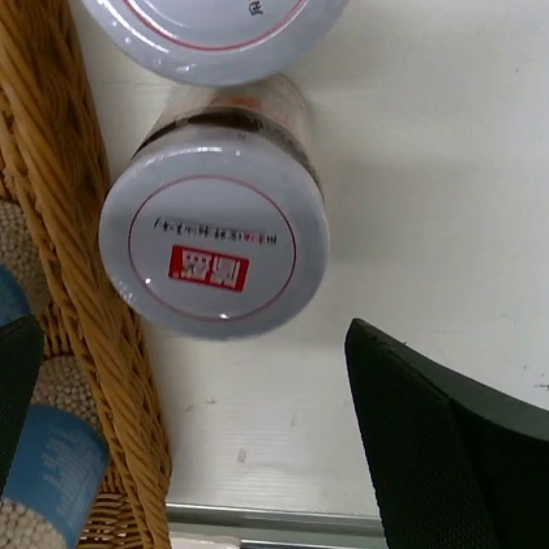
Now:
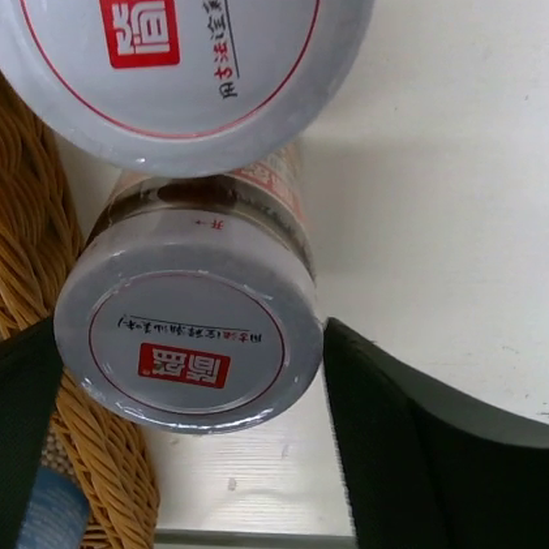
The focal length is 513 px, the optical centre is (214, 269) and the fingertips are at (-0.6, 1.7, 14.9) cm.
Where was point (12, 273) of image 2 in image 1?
[58, 203]
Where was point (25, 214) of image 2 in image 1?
[68, 162]
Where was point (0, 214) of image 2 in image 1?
[53, 151]
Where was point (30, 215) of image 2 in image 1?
[72, 164]
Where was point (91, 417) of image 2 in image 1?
[117, 352]
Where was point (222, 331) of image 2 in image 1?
[242, 233]
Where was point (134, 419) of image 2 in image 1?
[162, 327]
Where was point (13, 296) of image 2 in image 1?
[57, 226]
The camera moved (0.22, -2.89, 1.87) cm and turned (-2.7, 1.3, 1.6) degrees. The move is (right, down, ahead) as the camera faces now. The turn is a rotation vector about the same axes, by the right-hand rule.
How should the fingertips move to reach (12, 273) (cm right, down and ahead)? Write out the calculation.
Same point in image 1: (58, 203)
Lens distortion: small
With the camera's turn undone = (58, 203) rotated by (2.7, -1.3, -1.6) degrees = (42, 182)
Parallax in y = 182 - 273 = -91 px
Pixels from centre = 182 - 269 = -87 px
Depth = (focal length * move down - pixels from centre * move ahead) / parallax = (513 * (-2.89) - (-87) * 1.87) / (-91) = (-1482.57 - (-162.69)) / (-91) = -1319.88 / (-91) = 14.5 cm
Right of the camera = (x - centre x) * depth / focal length = (12 - 214) * 14.5 / 513 = -5.7 cm
Down from the camera = (y - centre y) * depth / focal length = (273 - 269) * 14.5 / 513 = 0.1 cm
Offset = (right, down, depth) - fingertips = (-5.7, 0.1, 14.5) - (-0.6, 1.7, 14.9) = (-5.1, -1.6, -0.4) cm
Between the fingers? no
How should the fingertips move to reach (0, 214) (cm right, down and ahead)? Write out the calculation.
Same point in image 1: (53, 151)
Lens distortion: small
With the camera's turn undone = (53, 151) rotated by (2.7, -1.3, -1.6) degrees = (34, 129)
Parallax in y = 129 - 214 = -85 px
Pixels from centre = 129 - 269 = -140 px
Depth = (focal length * move down - pixels from centre * move ahead) / parallax = (513 * (-2.89) - (-140) * 1.87) / (-85) = (-1482.57 - (-261.8)) / (-85) = -1220.77 / (-85) = 14.4 cm
Right of the camera = (x - centre x) * depth / focal length = (0 - 214) * 14.4 / 513 = -6.0 cm
Down from the camera = (y - centre y) * depth / focal length = (214 - 269) * 14.4 / 513 = -1.5 cm
Offset = (right, down, depth) - fingertips = (-6.0, -1.5, 14.4) - (-0.6, 1.7, 14.9) = (-5.4, -3.2, -0.5) cm
Between the fingers? no
